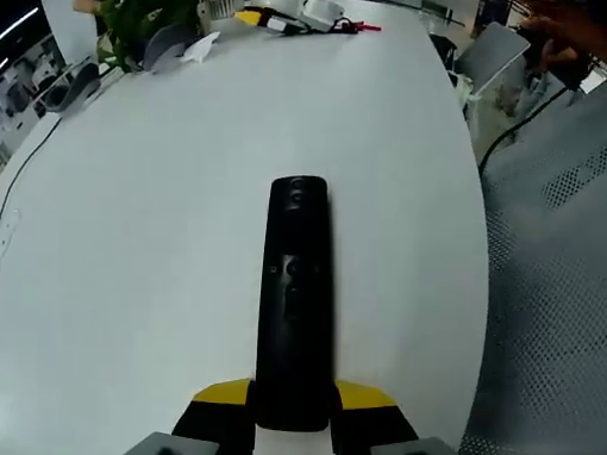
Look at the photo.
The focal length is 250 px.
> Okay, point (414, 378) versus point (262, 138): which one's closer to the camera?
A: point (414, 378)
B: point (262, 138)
A
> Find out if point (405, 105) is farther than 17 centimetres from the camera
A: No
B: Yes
B
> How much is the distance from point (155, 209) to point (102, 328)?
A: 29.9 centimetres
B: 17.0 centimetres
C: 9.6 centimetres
C
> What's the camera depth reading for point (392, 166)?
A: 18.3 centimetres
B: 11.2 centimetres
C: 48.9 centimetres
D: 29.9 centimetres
A
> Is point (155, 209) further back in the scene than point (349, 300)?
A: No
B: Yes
B
